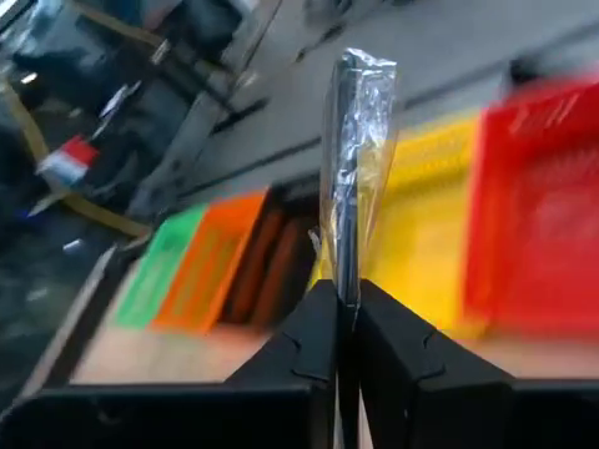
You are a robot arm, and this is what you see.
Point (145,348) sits 0.53 m from the camera.
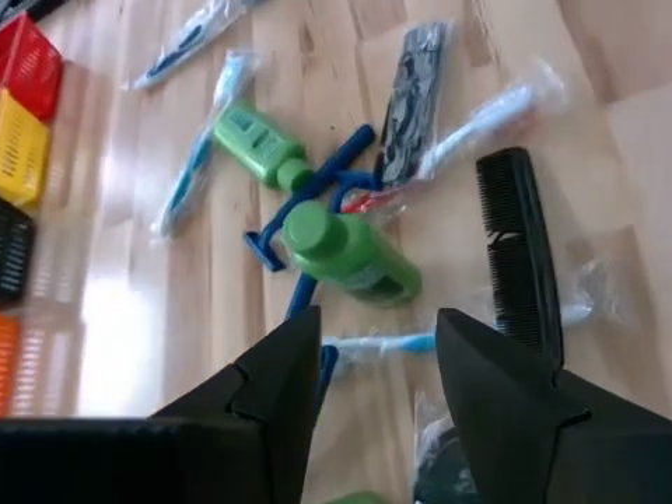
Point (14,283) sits 0.42 m from the camera.
